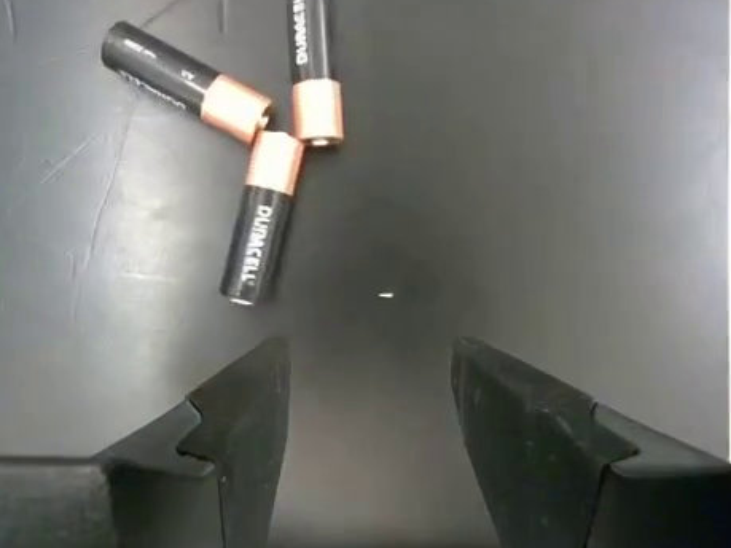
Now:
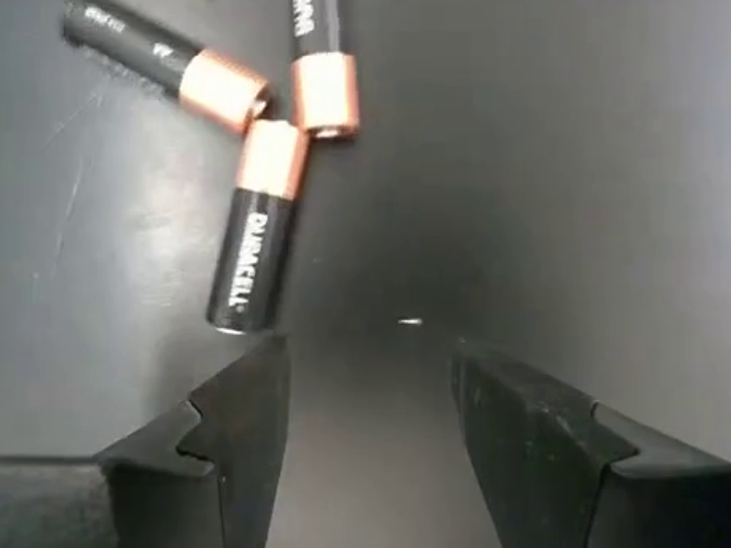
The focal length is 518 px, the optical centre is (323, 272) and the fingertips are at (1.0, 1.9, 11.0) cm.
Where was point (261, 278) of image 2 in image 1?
[266, 258]
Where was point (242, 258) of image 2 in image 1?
[252, 242]
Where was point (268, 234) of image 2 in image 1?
[272, 223]
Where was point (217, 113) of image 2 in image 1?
[232, 126]
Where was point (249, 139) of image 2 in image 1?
[257, 147]
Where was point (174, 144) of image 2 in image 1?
[192, 150]
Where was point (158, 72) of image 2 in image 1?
[182, 92]
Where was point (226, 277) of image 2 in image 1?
[239, 257]
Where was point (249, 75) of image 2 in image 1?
[257, 96]
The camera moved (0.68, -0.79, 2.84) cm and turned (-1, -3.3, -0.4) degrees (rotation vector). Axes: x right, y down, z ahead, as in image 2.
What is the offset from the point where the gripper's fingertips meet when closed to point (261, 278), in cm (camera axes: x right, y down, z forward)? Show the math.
Same point in image 1: (266, 258)
Lens distortion: small
Corrected for the turn = (266, 258) rotated by (1, 3.3, 0.4) degrees = (296, 249)
Disparity in x = 296 - 261 = 35 px
Pixels from centre = 296 - 323 = -27 px
Depth = (focal length × move right - pixels from centre × move ahead) / disparity = (518 × 0.68 - (-27) × 2.84) / 35 = (352.24 - (-76.68)) / 35 = 428.92 / 35 = 12.3 cm
Right of the camera = (x - centre x) × depth / focal length = (261 - 323) × 12.3 / 518 = -1.5 cm
Down from the camera = (y - centre y) × depth / focal length = (278 - 272) × 12.3 / 518 = 0.1 cm
From the fingertips = (right, down, depth) - fingertips = (-1.5, 0.1, 12.3) - (1.0, 1.9, 11.0) = (-2.5, -1.8, 1.3) cm
Between the fingers? no
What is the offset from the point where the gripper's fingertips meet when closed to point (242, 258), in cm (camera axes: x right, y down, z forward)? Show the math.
Same point in image 1: (252, 242)
Lens distortion: small
Corrected for the turn = (252, 242) rotated by (1, 3.3, 0.4) degrees = (282, 233)
Disparity in x = 282 - 242 = 40 px
Pixels from centre = 282 - 323 = -41 px
Depth = (focal length × move right - pixels from centre × move ahead) / disparity = (518 × 0.68 - (-41) × 2.84) / 40 = (352.24 - (-116.44)) / 40 = 468.68 / 40 = 11.7 cm
Right of the camera = (x - centre x) × depth / focal length = (242 - 323) × 11.7 / 518 = -1.8 cm
Down from the camera = (y - centre y) × depth / focal length = (258 - 272) × 11.7 / 518 = -0.3 cm
From the fingertips = (right, down, depth) - fingertips = (-1.8, -0.3, 11.7) - (1.0, 1.9, 11.0) = (-2.8, -2.2, 0.7) cm
Between the fingers? no
